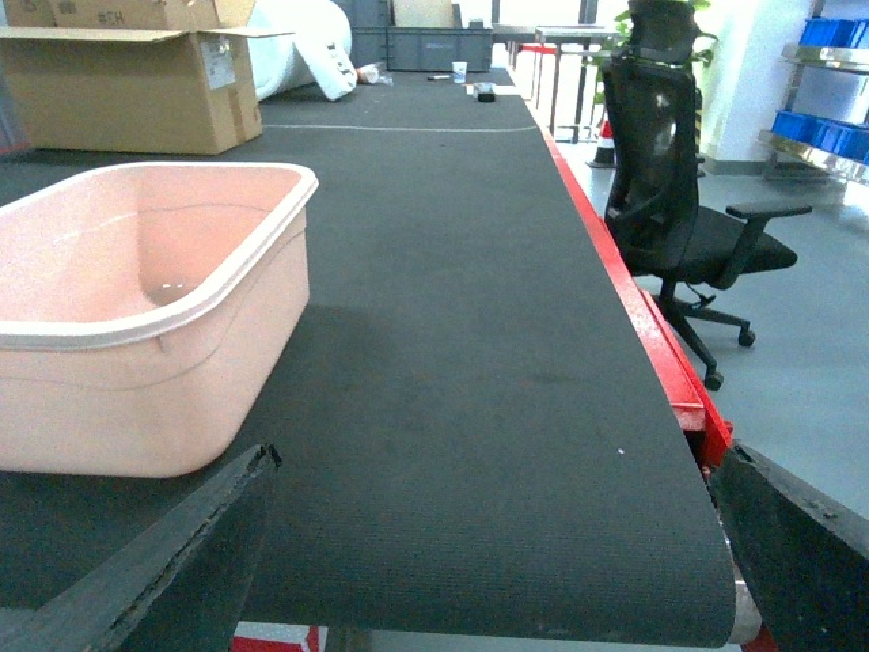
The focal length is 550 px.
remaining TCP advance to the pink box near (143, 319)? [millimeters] 172 mm
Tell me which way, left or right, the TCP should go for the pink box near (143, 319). left
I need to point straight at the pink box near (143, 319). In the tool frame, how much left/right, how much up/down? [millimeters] left by 168 mm, down by 64 mm
